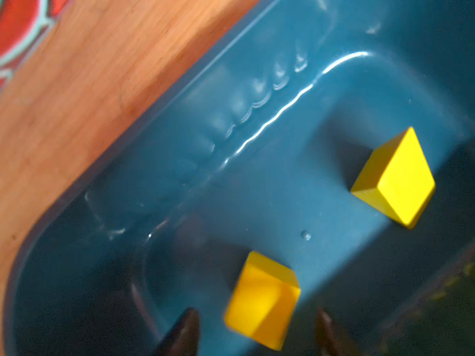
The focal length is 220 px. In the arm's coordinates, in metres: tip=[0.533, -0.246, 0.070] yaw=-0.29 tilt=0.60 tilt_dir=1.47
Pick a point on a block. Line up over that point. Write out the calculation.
Block: at (262, 305)
Going straight down, the gripper lands at: (259, 306)
Gap right in the image ≈ 0.002 m
Gap up in the image ≈ 0.000 m
Image right, in the arm's axes = (cos(yaw), sin(yaw)) = (cos(-0.29), sin(-0.29)) = (0.958, -0.286)
Image up, in the arm's axes = (-sin(yaw), cos(yaw)) = (0.286, 0.958)
Move = gap right * image right + gap up * image up = 0.002 * (0.958, -0.286) + 0.000 * (0.286, 0.958) = (0.002, -0.001) m
Target = tip + move = (0.533, -0.246) + (0.002, -0.001) = (0.535, -0.247) m
Distance to move = sqrt(0.002^2 + (-0.001)^2) = 0.002 m
Lined up to begin with (within 0.02 m)? 0.002 < 0.02, so yes
